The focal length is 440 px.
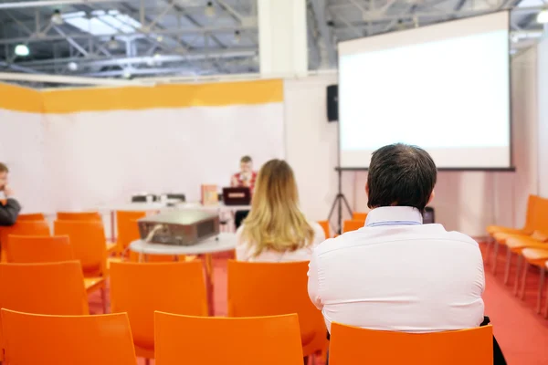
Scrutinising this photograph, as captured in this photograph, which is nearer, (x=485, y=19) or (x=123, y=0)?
(x=485, y=19)

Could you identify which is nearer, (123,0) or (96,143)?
(96,143)

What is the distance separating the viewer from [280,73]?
6.81m

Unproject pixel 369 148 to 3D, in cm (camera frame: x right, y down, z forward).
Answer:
(128, -46, 588)

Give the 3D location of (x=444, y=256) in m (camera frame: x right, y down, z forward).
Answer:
(0.47, 0.20, 1.21)

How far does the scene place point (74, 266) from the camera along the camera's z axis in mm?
2135

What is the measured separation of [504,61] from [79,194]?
6.62 metres

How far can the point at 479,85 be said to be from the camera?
4.90 m

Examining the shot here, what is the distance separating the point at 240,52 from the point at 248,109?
198 inches

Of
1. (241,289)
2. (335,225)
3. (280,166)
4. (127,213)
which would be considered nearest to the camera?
(241,289)

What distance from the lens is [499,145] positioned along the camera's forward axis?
16.0ft

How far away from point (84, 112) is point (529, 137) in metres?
6.66

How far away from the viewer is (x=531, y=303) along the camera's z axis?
12.6ft

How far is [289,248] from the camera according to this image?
2346 millimetres

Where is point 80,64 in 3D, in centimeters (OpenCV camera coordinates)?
(-554, -339, 1260)

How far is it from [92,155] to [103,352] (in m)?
6.59

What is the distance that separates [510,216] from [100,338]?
5.99 metres

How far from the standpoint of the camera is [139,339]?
6.86 feet

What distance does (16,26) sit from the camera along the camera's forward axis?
10.5m

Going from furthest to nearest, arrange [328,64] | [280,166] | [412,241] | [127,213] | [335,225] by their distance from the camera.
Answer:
[328,64], [335,225], [127,213], [280,166], [412,241]

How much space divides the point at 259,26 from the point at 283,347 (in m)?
6.69

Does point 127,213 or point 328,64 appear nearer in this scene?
point 127,213

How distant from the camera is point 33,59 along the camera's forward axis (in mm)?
13250
